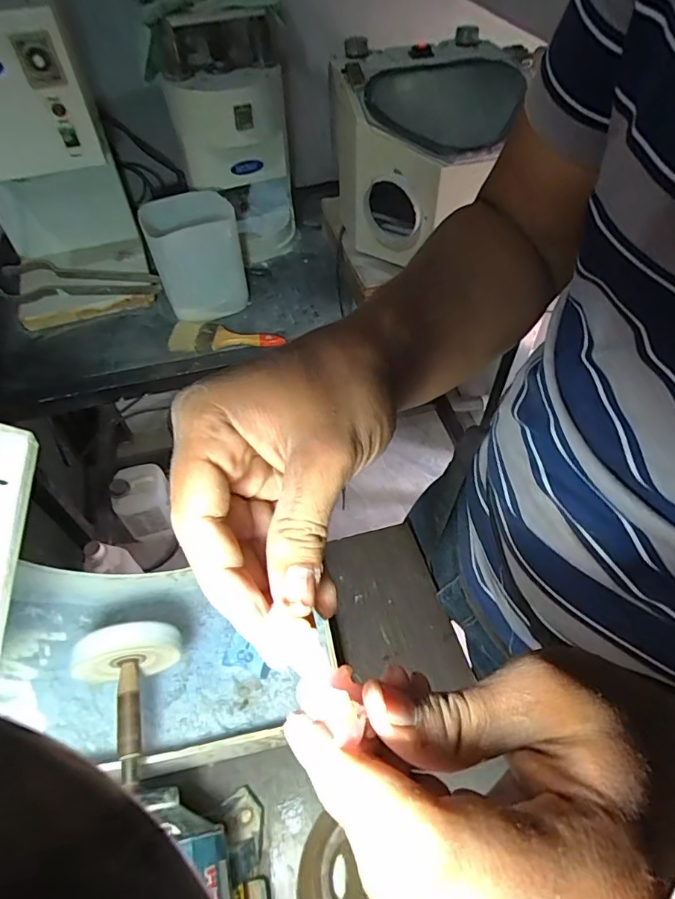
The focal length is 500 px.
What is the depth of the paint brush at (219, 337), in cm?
90.6
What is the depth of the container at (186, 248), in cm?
90.8
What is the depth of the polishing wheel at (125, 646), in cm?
44.8
